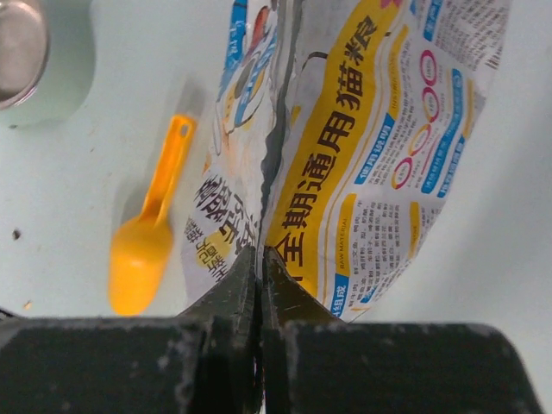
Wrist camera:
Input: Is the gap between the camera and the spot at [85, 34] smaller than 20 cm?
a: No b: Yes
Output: a
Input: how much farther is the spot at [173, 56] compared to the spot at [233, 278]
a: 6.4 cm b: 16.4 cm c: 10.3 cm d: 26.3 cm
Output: d
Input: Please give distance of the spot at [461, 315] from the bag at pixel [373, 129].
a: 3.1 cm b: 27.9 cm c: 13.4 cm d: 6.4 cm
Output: b
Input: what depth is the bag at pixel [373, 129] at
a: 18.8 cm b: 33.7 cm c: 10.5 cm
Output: a
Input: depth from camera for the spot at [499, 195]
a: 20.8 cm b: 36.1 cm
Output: b
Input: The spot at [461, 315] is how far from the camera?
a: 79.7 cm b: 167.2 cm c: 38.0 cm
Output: c
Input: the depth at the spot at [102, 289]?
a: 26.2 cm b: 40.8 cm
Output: b
